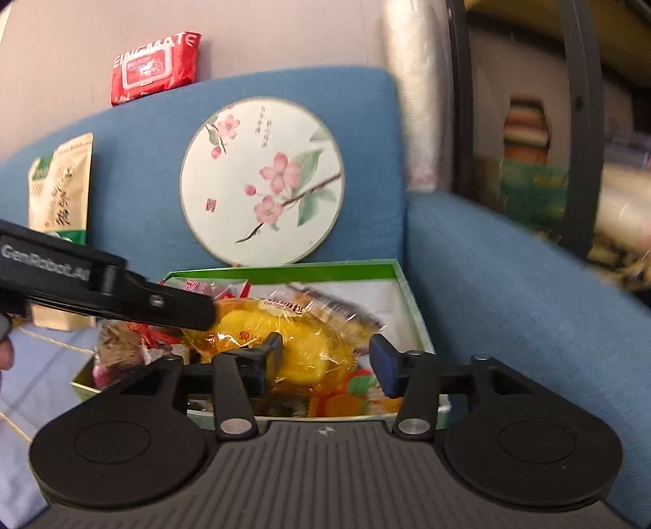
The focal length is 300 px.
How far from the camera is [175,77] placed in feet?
1.168

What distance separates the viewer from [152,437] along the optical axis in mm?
47

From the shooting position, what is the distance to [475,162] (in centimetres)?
41.5

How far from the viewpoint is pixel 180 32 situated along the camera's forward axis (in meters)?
0.367

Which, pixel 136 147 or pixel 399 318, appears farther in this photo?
pixel 136 147

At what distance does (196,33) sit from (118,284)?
1.579 ft

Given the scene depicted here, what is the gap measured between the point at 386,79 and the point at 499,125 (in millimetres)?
208

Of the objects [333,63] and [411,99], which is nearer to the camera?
[411,99]

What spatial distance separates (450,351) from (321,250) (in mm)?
190

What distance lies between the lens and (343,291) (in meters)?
0.349

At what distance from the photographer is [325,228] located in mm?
338

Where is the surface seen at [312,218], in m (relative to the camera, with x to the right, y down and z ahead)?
(-0.019, -0.052, 0.336)

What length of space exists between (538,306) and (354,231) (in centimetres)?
24.2

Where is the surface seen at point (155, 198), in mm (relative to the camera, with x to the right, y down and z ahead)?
(-237, -92, 360)

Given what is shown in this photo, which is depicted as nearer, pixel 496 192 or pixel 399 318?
pixel 399 318

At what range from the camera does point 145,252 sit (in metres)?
0.370

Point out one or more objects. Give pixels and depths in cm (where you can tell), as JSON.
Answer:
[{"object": "red wipes pack", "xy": [156, 67], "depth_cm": 34.6}, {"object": "tall tea bag pouch", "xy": [59, 191]}]

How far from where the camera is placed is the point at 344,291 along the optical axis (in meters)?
0.349
